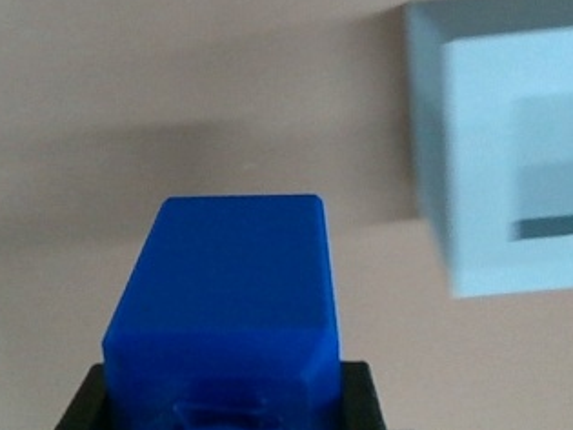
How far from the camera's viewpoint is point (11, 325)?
0.35 m

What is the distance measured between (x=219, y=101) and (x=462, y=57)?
0.12 m

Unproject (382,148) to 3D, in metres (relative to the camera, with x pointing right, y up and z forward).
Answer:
(0.042, 0.030, 0.308)

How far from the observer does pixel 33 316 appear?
346mm

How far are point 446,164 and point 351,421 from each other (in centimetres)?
12.6

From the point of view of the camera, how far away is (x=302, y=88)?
29.7 centimetres

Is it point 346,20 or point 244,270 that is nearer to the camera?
point 244,270

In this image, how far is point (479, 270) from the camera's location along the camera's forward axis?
243mm

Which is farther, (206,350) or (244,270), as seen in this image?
(244,270)

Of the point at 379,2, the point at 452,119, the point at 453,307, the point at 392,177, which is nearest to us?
the point at 452,119

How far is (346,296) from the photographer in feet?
1.11

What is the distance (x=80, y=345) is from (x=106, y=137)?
0.360ft

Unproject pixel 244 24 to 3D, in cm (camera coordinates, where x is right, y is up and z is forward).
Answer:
(-1.8, 7.9, 28.5)

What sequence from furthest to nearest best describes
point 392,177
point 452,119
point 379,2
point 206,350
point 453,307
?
point 453,307 → point 392,177 → point 379,2 → point 452,119 → point 206,350

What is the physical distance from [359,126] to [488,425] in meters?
0.17

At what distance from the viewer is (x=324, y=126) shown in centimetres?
30.4

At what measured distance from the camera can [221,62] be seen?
292mm

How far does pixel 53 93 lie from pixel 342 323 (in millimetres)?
171

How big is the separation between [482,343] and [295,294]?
0.738 ft

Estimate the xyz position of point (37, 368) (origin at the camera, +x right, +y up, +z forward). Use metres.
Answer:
(-0.125, -0.076, 0.358)

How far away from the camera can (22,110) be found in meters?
0.30

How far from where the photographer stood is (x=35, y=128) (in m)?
0.31

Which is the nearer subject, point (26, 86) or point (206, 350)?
point (206, 350)
